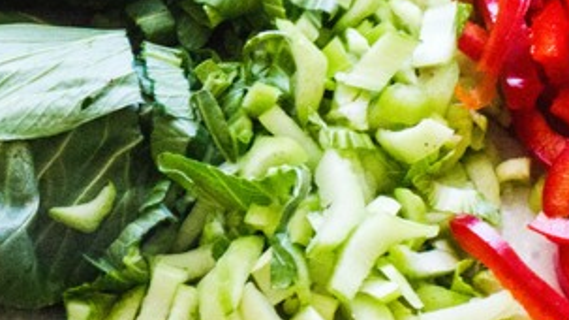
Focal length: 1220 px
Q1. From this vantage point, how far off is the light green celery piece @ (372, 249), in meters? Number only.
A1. 0.325

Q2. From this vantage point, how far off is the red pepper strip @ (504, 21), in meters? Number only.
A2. 0.362

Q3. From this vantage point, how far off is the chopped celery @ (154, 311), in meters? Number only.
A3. 0.328

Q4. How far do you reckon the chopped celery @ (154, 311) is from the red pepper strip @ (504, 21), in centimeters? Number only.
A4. 13.3

